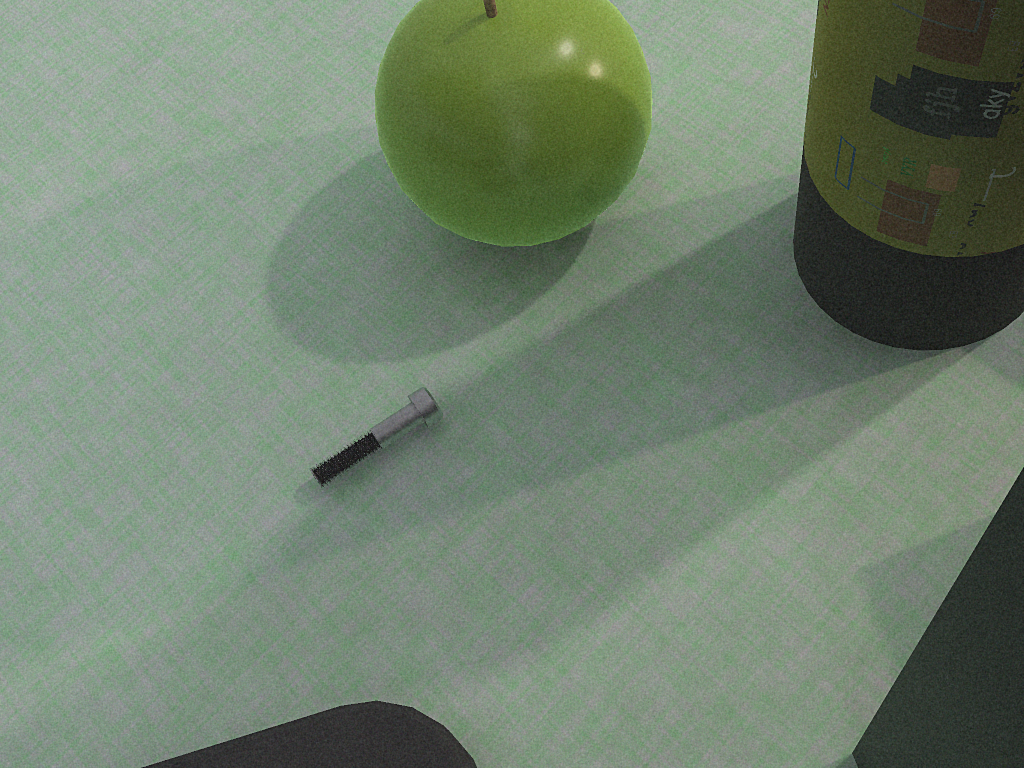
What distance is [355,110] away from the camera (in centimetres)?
33.4

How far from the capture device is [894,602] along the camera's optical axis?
0.805 ft

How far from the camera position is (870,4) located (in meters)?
0.193

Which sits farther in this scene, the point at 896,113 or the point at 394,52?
the point at 394,52

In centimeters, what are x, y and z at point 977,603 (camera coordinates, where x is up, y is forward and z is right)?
(-2.5, 12.8, 5.2)

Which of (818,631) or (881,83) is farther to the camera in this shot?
(818,631)

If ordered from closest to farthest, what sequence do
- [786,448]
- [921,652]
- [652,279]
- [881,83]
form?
1. [921,652]
2. [881,83]
3. [786,448]
4. [652,279]

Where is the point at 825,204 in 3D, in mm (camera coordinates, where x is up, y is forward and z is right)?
(39, 249, 68)

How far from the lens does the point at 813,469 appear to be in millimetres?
262

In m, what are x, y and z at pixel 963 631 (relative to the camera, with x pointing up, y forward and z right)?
(-0.029, 0.136, 0.054)

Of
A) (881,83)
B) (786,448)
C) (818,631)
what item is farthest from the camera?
(786,448)

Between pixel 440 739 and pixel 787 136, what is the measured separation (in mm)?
179

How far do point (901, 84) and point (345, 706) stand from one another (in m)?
0.166

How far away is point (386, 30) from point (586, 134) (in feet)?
0.384

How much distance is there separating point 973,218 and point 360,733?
0.162 metres

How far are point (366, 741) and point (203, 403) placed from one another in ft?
0.336

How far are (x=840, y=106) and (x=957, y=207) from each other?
30 mm

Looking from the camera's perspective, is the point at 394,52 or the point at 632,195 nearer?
the point at 394,52

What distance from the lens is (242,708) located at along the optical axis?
0.843ft

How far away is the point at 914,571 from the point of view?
24.8 centimetres

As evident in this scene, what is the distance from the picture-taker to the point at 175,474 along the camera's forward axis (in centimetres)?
28.7

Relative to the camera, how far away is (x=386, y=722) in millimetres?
240

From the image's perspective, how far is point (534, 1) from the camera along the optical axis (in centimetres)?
25.8
